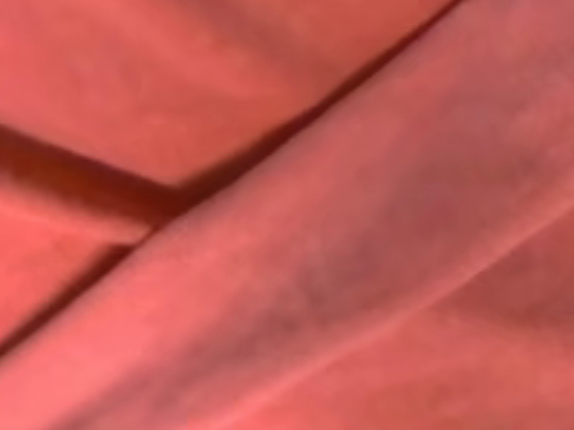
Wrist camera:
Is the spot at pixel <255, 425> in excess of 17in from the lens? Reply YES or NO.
NO
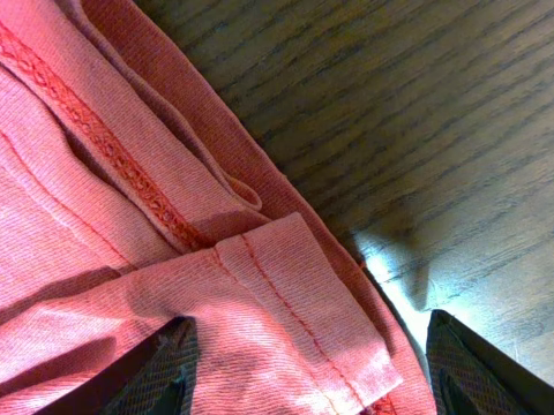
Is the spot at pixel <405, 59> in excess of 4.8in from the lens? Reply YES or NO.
NO
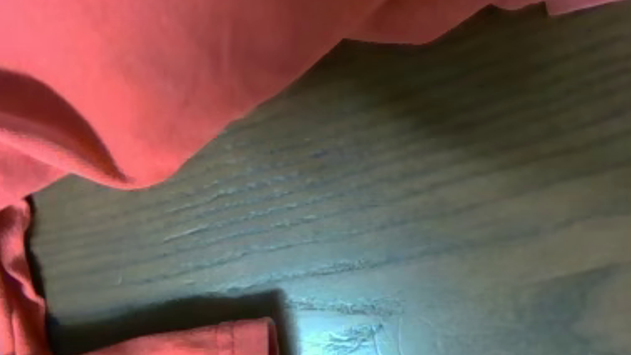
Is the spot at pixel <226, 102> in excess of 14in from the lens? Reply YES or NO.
NO
